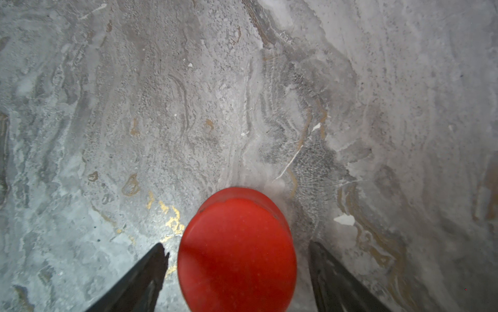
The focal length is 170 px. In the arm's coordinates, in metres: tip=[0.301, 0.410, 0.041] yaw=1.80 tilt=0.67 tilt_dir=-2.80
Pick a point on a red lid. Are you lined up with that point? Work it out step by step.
Red lid: at (236, 251)
Where the gripper would land if lowered straight down: (240, 253)
Offset right in the picture ≈ -0.001 m
Offset up in the picture ≈ 0.003 m
Picture right, in the arm's axes = (cos(yaw), sin(yaw)) = (cos(1.80), sin(1.80)) = (-0.227, 0.974)
Picture up, in the arm's axes = (-sin(yaw), cos(yaw)) = (-0.974, -0.227)
Move = offset right × picture right + offset up × picture up = -0.001 × (-0.227, 0.974) + 0.003 × (-0.974, -0.227) = (-0.003, -0.002) m
New position = tip + move = (0.301, 0.410) + (-0.003, -0.002) = (0.298, 0.408) m
Length of the move = √((-0.003)² + (-0.002)²) = 0.004 m
Lined up (within 0.02 m)? 0.004 < 0.02, so yes
